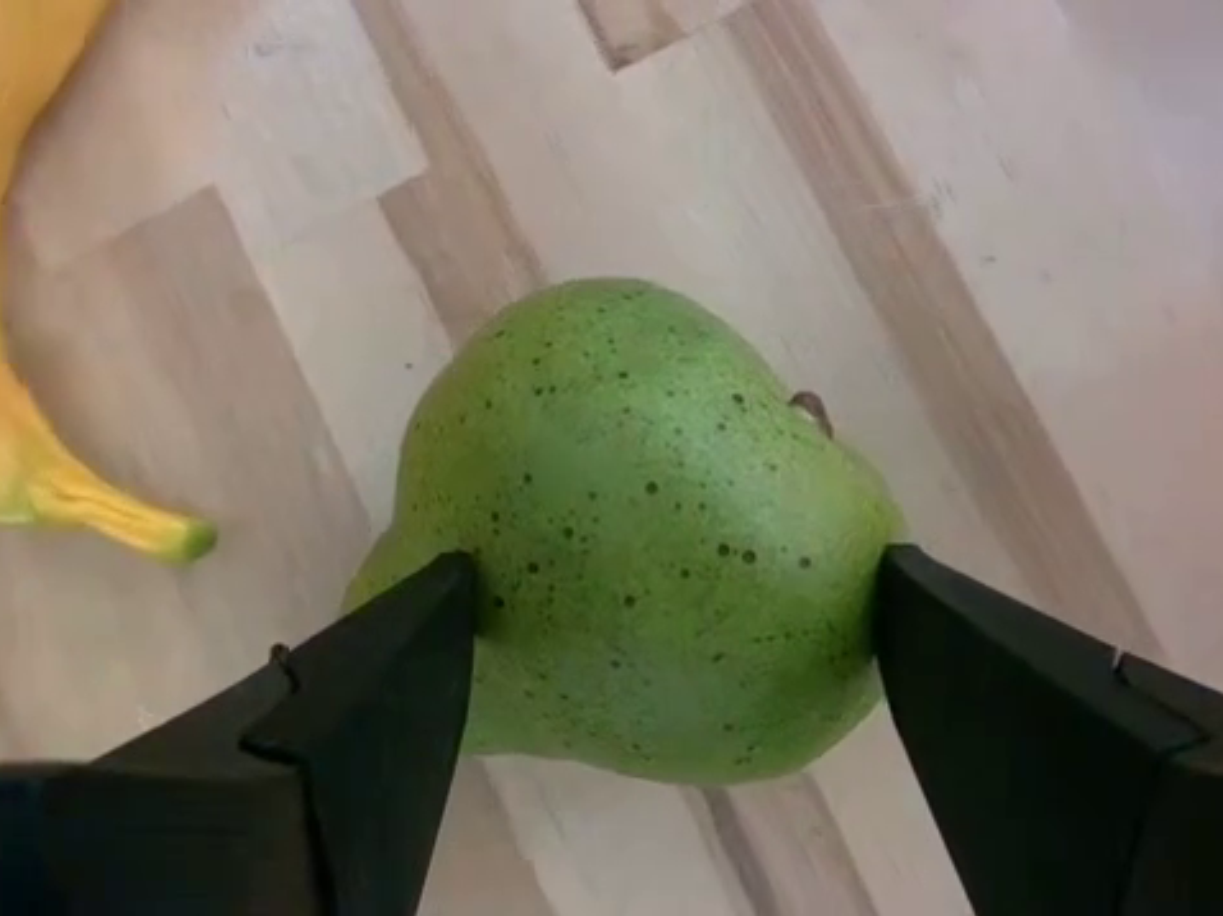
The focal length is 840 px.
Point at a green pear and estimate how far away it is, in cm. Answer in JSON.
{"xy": [643, 541], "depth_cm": 10.0}
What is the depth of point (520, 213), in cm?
17.5
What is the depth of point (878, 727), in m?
0.16
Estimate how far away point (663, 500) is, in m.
0.10
